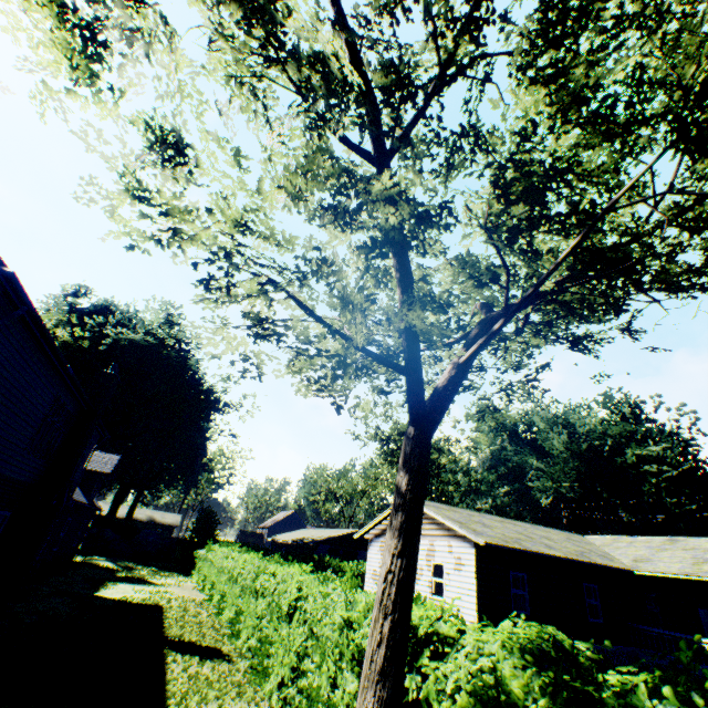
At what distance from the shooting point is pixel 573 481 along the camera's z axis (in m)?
60.9

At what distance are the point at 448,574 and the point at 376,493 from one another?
60329mm

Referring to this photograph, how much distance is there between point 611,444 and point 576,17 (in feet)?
245

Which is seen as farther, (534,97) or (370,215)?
(534,97)

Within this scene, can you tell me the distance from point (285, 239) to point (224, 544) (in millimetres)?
28188

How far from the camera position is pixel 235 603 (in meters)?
13.7

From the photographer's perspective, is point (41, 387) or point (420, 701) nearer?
point (420, 701)

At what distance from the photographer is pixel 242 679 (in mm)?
8664

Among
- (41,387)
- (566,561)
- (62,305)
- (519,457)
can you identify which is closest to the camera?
(41,387)

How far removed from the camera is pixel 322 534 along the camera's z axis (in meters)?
44.9

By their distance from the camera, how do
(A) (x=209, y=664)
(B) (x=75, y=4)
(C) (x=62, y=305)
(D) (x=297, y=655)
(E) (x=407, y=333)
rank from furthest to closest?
(C) (x=62, y=305)
(A) (x=209, y=664)
(D) (x=297, y=655)
(E) (x=407, y=333)
(B) (x=75, y=4)

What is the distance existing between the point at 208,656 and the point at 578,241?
13.2 metres

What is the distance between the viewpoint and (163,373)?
4725 centimetres

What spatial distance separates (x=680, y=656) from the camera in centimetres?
332

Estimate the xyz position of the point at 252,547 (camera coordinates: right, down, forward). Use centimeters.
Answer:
(-945, 1803, 3306)

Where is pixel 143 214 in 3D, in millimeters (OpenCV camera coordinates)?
(-2623, -1742, 4406)

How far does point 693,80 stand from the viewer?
15.8ft

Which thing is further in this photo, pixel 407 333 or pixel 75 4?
pixel 407 333

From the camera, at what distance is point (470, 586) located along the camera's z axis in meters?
15.6

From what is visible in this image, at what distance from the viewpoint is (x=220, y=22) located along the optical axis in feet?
18.3

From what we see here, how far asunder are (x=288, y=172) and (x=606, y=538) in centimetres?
3134

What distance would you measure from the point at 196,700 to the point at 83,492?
20.9 meters

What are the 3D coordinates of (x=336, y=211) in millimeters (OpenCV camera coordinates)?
(-253, -2099, 5227)
